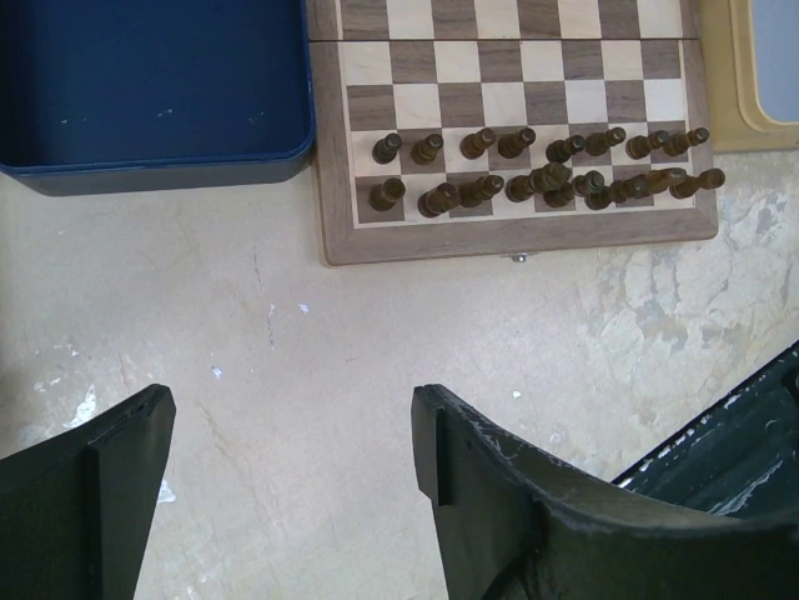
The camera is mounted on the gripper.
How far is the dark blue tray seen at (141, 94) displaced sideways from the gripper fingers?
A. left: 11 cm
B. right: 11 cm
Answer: A
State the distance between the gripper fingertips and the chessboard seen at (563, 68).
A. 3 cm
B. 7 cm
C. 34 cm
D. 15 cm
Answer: C
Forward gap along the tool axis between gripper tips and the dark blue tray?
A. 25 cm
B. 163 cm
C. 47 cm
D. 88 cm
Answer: A
